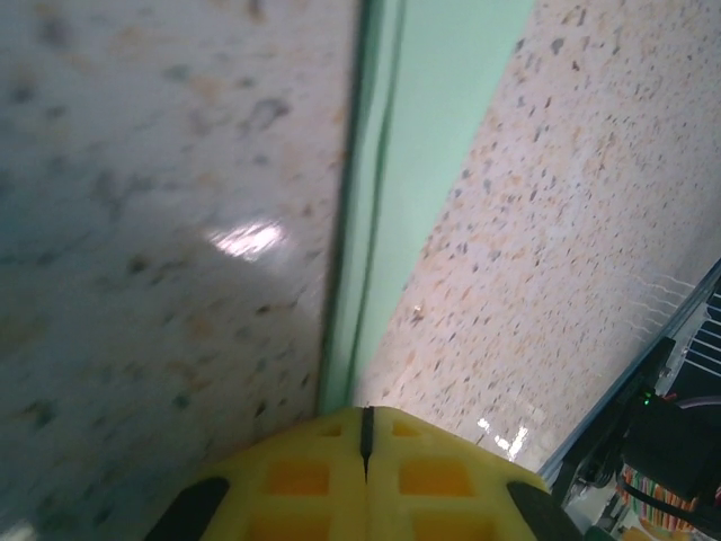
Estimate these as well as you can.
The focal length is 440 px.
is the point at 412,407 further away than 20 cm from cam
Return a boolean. False
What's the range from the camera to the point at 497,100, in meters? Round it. Roughly 0.09 m from the viewpoint.
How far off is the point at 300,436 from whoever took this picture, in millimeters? About 75 mm from the camera.
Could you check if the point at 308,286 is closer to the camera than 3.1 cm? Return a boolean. False
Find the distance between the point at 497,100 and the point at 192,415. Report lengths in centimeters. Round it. Somewhere around 8 cm.
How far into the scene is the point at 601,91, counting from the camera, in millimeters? It's roughly 115 mm from the lens.
